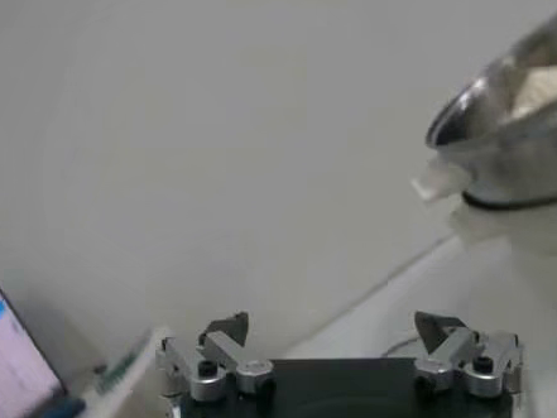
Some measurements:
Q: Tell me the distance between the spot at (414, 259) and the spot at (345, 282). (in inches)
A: 5.3 in
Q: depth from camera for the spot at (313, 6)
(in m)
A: 0.664 m
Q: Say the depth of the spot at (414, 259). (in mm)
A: 737 mm
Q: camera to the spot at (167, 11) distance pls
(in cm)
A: 70.4 cm
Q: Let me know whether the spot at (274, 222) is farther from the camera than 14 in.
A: Yes
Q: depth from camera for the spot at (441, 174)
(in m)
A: 0.376 m
